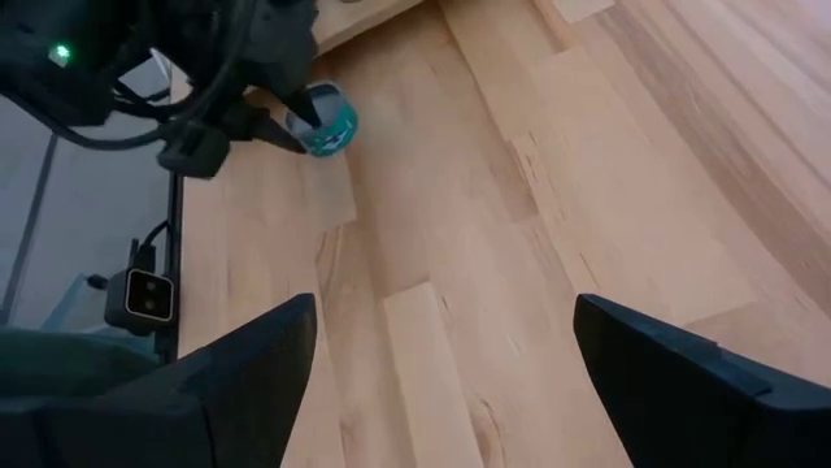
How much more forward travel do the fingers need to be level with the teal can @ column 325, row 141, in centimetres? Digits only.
30.8
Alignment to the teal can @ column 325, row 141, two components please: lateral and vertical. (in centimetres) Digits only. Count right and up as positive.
[-9.3, 0.1]
